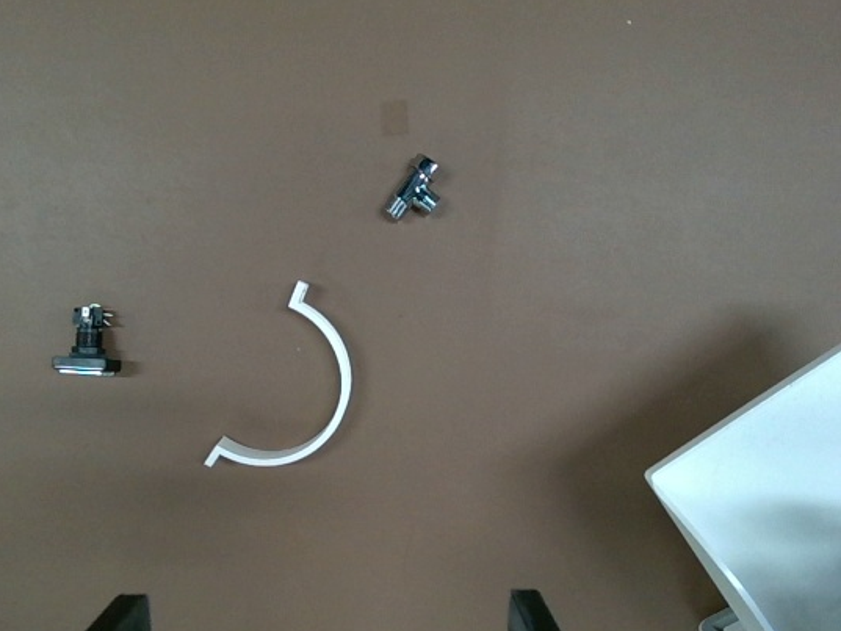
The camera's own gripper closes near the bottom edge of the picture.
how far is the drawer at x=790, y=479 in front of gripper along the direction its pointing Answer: 25.2cm
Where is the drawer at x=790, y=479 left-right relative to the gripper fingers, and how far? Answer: right 30.1cm
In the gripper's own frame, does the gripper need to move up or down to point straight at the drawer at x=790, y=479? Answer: down
